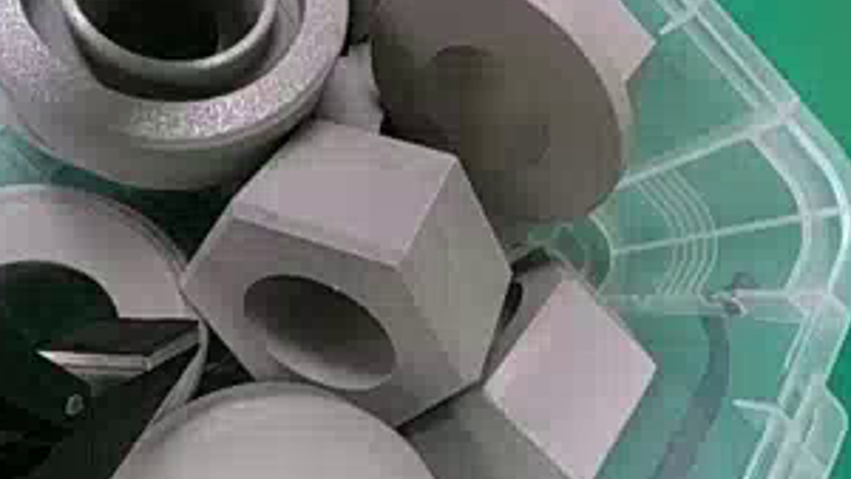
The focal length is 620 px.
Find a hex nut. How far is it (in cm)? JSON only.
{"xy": [321, 216], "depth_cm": 16.5}
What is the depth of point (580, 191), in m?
0.20
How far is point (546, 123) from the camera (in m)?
0.19
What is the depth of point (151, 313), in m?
0.19
